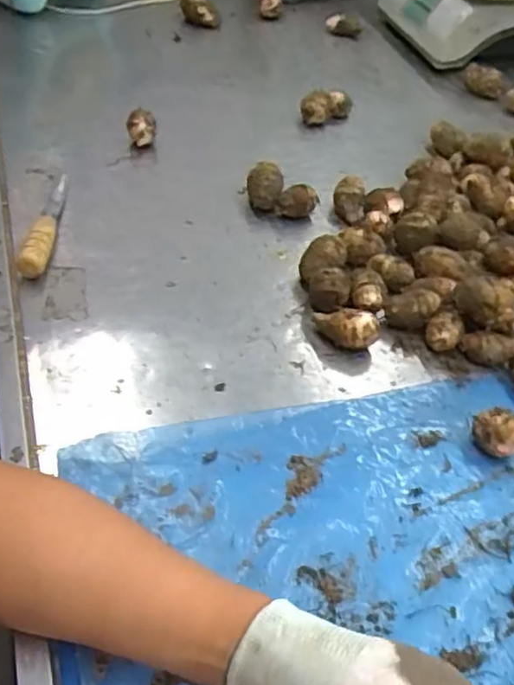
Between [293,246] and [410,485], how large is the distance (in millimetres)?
308

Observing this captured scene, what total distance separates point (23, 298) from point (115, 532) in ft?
1.059

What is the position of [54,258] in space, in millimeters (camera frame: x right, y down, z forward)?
(-199, -80, 641)

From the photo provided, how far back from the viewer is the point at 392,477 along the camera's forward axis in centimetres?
48.4

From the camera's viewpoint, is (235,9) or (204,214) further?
(235,9)

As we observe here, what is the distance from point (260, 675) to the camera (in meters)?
0.294

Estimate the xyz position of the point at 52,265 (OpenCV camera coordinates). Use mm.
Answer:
(-198, -72, 631)

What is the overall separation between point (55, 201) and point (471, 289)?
1.419ft

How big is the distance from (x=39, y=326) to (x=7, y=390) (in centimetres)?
8.7

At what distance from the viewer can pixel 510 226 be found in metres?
0.681

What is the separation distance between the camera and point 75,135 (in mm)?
843

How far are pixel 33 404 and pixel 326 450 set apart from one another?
9.28 inches

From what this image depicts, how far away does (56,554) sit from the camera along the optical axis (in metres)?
0.317

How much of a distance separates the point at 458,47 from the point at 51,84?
0.594m

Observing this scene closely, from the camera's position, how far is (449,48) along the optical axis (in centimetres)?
100.5

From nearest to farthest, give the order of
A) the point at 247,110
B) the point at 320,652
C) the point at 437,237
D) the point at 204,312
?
the point at 320,652 < the point at 204,312 < the point at 437,237 < the point at 247,110

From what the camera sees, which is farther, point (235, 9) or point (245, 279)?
point (235, 9)

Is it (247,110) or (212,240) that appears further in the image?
(247,110)

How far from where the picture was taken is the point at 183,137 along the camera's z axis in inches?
33.84

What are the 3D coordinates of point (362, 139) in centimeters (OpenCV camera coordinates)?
(13.5, -25.8, 87.8)

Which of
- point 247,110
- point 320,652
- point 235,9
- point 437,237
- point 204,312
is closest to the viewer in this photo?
point 320,652

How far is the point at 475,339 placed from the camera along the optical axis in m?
0.574

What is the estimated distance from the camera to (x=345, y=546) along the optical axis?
0.437 meters
